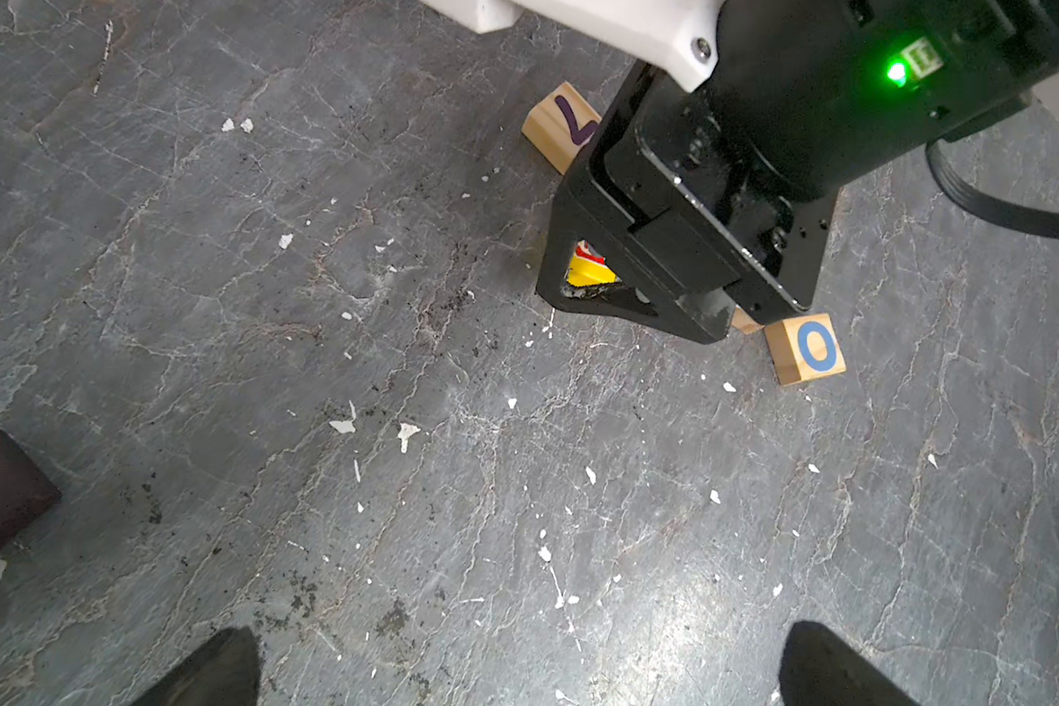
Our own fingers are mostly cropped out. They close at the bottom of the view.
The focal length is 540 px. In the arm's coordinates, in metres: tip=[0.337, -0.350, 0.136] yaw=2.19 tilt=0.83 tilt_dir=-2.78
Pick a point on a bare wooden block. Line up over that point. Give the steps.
Bare wooden block: at (561, 122)
Where the gripper would land: (436, 603)
Gap right in the picture ≈ 0.048 m
Gap up in the picture ≈ 0.199 m
Picture right, in the arm's axes = (cos(yaw), sin(yaw)) = (cos(2.19), sin(2.19)) = (-0.580, 0.814)
Picture up, in the arm's axes = (-sin(yaw), cos(yaw)) = (-0.814, -0.580)
Move = gap right × picture right + gap up × picture up = 0.048 × (-0.580, 0.814) + 0.199 × (-0.814, -0.580) = (-0.190, -0.076) m
Goal = tip + move = (0.337, -0.350) + (-0.190, -0.076) = (0.147, -0.426) m
Length of the move = √((-0.190)² + (-0.076)²) = 0.205 m
Lined up already (within 0.02 m)? 0.205 ≥ 0.02, so no
